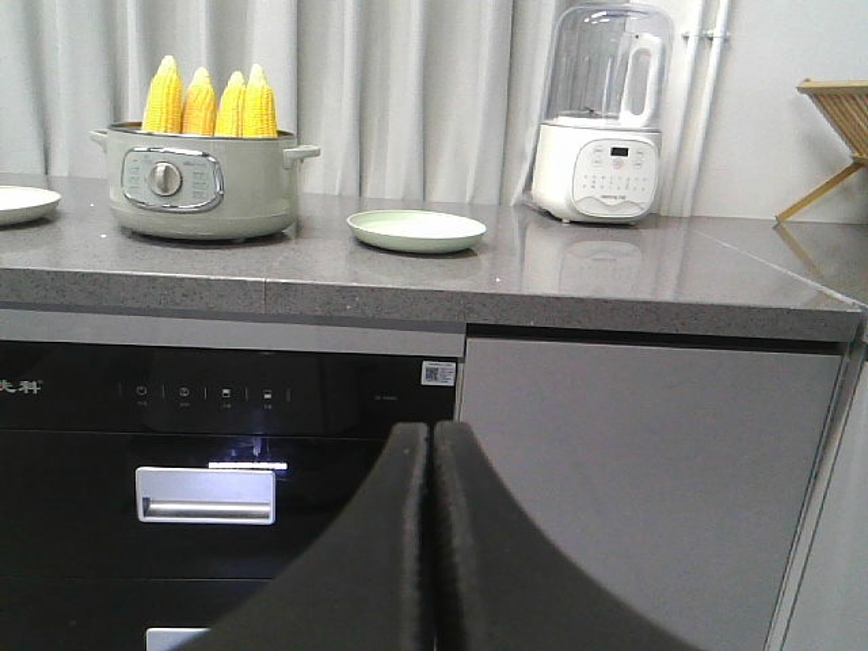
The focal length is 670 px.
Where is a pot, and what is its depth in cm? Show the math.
Position in the image: (185, 186)
Edge pixels: (198, 239), (205, 136)
Size in the image = √((205 - 198)² + (239 - 136)²) = 103 px
Physical size ≈ 12.7 cm
Depth = focal length × physical size / size in the image = 670 × 12.7 / 103 = 82.6 cm
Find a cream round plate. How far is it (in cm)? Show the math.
Position in the image: (408, 224)
Edge pixels: (353, 231), (484, 231)
Size in the image = 484 - 353 = 131 px
Physical size ≈ 18.5 cm
Depth = focal length × physical size / size in the image = 670 × 18.5 / 131 = 94.6 cm
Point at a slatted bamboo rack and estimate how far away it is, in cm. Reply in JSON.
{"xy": [842, 101], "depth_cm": 120.3}
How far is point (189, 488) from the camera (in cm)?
82.3
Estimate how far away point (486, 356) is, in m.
0.79
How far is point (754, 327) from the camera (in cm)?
77.8
